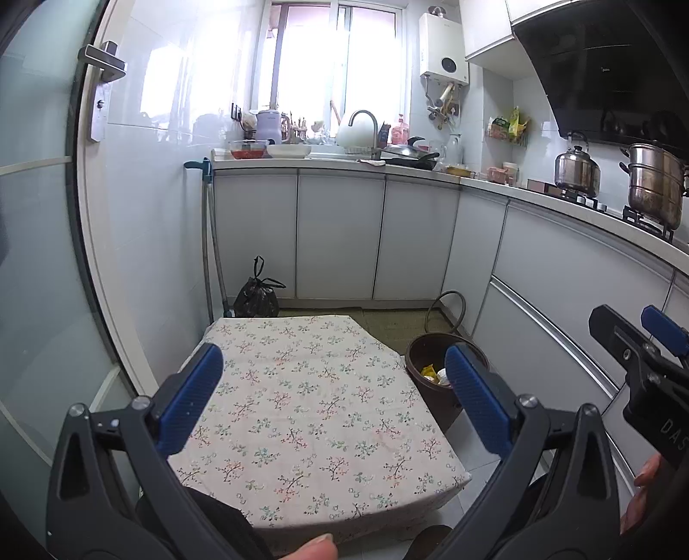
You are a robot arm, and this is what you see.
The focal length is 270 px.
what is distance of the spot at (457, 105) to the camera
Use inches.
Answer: I'd say 56.9 inches.
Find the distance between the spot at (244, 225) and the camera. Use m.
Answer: I'd estimate 1.172 metres.
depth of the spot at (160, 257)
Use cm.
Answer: The spot at (160, 257) sits about 67.8 centimetres away.
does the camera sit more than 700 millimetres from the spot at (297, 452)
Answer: no
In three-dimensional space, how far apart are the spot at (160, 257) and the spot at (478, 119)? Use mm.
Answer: ~1817 millimetres
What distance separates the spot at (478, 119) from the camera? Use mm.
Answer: Roughly 1283 millimetres from the viewpoint.
